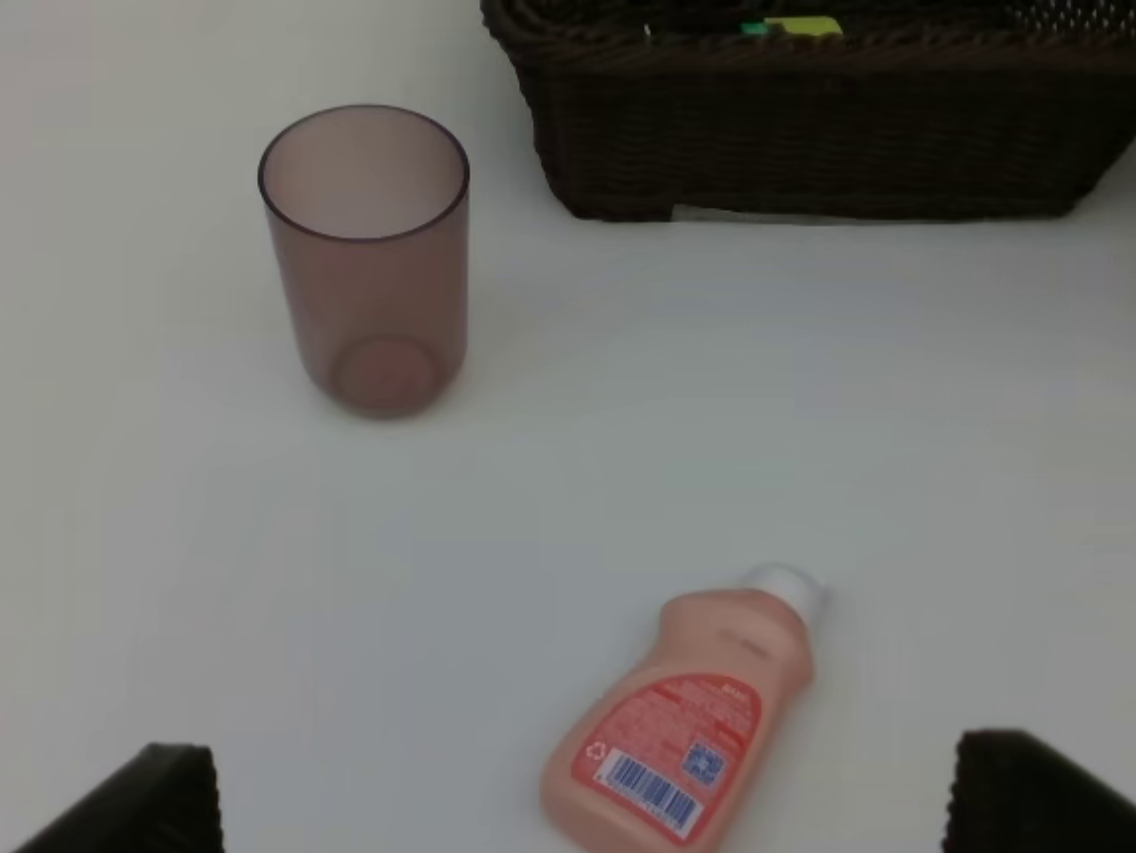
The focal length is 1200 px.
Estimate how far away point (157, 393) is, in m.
0.466
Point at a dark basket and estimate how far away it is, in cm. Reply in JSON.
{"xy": [837, 139], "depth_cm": 48.8}
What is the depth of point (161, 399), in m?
0.464
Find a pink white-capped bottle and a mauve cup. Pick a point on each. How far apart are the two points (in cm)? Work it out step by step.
Pink white-capped bottle: pixel (688, 736), depth ≈ 36.2 cm
Mauve cup: pixel (365, 260), depth ≈ 38.5 cm
Offset across the image ≈ 17.8 cm
Depth offset = 38.5 - 36.2 = 2.3 cm
Straight-line distance = √(offset across the image² + depth offset²) = √(17.8² + 2.3²) = 17.9 cm
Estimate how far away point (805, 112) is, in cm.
47.2
